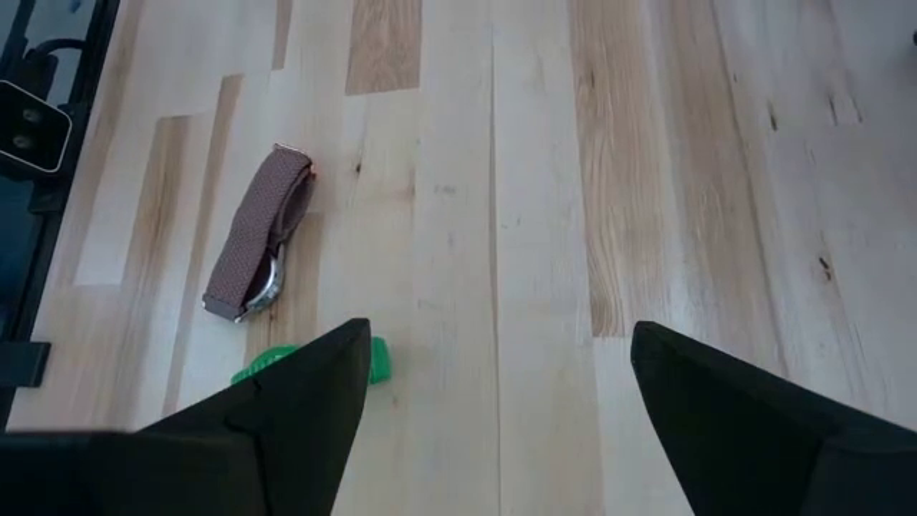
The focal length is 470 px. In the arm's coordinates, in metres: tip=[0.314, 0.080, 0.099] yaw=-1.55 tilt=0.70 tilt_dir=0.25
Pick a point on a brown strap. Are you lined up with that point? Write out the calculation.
Brown strap: pixel (275, 201)
Where the gripper would land if it went straight down: (527, 376)
Error right in the picture ≈ -0.123 m
Error up in the picture ≈ 0.086 m
Picture right, in the arm's axes = (cos(yaw), sin(yaw)) = (cos(-1.55), sin(-1.55)) = (0.021, -1.000)
Picture up, in the arm's axes = (-sin(yaw), cos(yaw)) = (1.000, 0.021)
Move = error right × picture right + error up × picture up = -0.123 × (0.021, -1.000) + 0.086 × (1.000, 0.021) = (0.083, 0.125) m
Goal = tip + move = (0.314, 0.080) + (0.083, 0.125) = (0.397, 0.205) m
Distance to move = √(0.083² + 0.125²) = 0.150 m
Lined up (within 0.02 m)? 0.150 ≥ 0.02, so no
